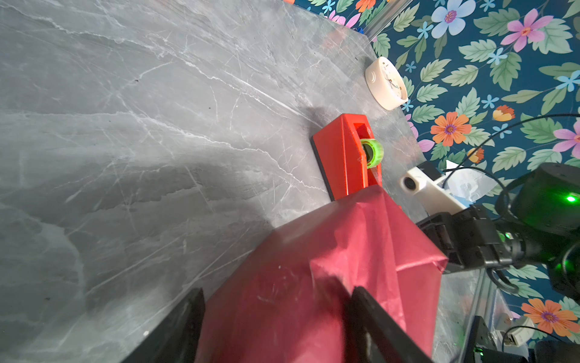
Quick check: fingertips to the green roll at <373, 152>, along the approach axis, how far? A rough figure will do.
Around 200 mm
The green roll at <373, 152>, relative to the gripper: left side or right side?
Right
